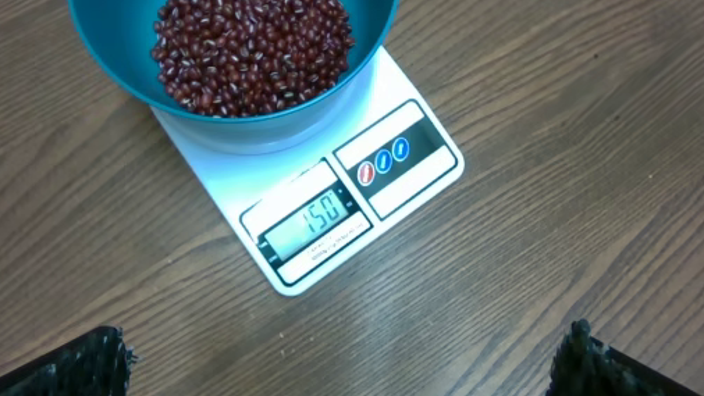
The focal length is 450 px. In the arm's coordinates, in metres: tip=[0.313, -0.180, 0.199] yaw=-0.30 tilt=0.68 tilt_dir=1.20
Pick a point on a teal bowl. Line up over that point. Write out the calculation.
Teal bowl: at (107, 57)
Spot straight below the gripper: (327, 314)
Gap right in the picture ~ -0.114 m
Gap up in the picture ~ 0.127 m
Picture right, in the arm's axes = (cos(yaw), sin(yaw)) = (cos(-0.30), sin(-0.30)) = (0.955, -0.296)
Picture up, in the arm's axes = (-sin(yaw), cos(yaw)) = (0.296, 0.955)
Move = gap right * picture right + gap up * picture up = -0.114 * (0.955, -0.296) + 0.127 * (0.296, 0.955) = (-0.071, 0.155) m
New position = tip + move = (0.313, -0.180) + (-0.071, 0.155) = (0.242, -0.025) m
Length of the move = sqrt((-0.071)**2 + 0.155**2) = 0.170 m
Lined up before moving (within 0.02 m)? 0.170 >= 0.02, so no
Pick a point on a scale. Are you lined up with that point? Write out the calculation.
Scale: at (419, 184)
Spot straight below the gripper: (327, 314)
Gap right in the picture ~ 0.059 m
Gap up in the picture ~ 0.085 m
Picture right, in the arm's axes = (cos(yaw), sin(yaw)) = (cos(-0.30), sin(-0.30)) = (0.955, -0.296)
Picture up, in the arm's axes = (-sin(yaw), cos(yaw)) = (0.296, 0.955)
Move = gap right * picture right + gap up * picture up = 0.059 * (0.955, -0.296) + 0.085 * (0.296, 0.955) = (0.082, 0.064) m
New position = tip + move = (0.313, -0.180) + (0.082, 0.064) = (0.395, -0.116) m
Length of the move = sqrt(0.082**2 + 0.064**2) = 0.104 m
Lined up (within 0.02 m)? 0.104 >= 0.02, so no
